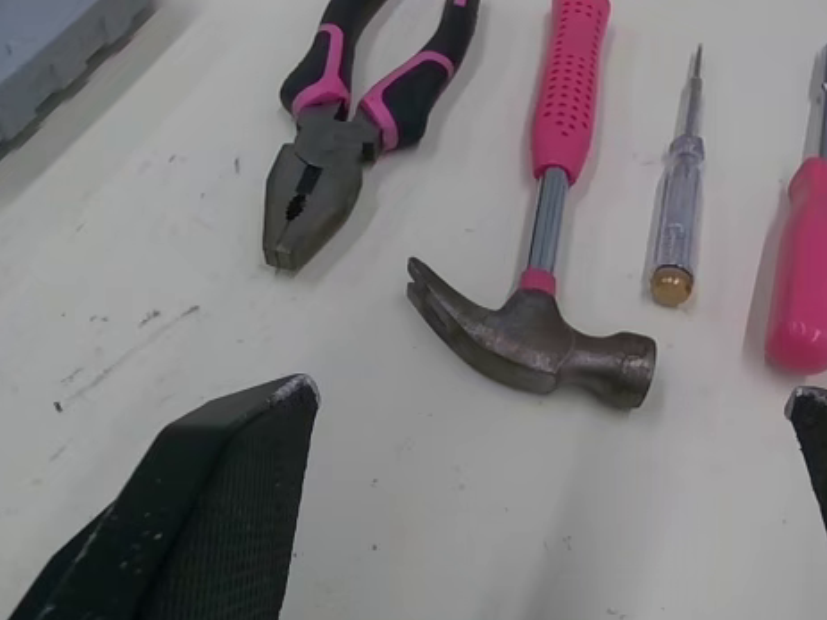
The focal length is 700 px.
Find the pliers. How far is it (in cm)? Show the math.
Pixel: (315, 175)
Edges: (293, 72), (416, 142)
Apparent size = √((416 - 293)² + (142 - 72)²) = 142 px
True size ≈ 4.6 cm
Depth = focal length × true size / apparent size = 700 × 4.6 / 142 = 22.7 cm
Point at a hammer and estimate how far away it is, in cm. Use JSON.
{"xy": [522, 345], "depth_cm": 19.5}
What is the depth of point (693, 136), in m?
0.253
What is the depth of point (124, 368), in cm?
18.7
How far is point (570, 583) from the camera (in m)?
0.177
